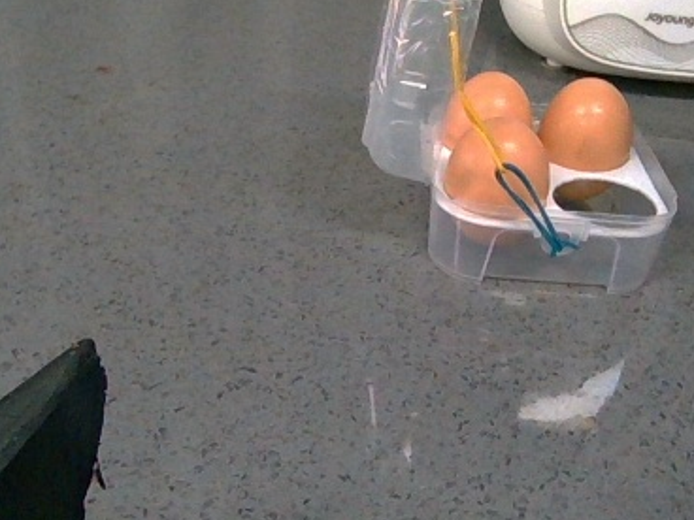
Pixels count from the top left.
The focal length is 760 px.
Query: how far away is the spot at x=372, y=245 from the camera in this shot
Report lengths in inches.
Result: 13.1
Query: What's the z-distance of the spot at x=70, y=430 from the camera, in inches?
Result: 3.5
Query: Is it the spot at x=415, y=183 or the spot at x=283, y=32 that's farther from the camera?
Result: spot at x=283, y=32
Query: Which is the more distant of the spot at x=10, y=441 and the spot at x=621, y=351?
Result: spot at x=621, y=351
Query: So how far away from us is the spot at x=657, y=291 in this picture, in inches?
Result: 12.5
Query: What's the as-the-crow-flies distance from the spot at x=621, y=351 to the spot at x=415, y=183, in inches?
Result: 5.3
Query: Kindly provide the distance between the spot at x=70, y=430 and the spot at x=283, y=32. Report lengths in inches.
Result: 19.8
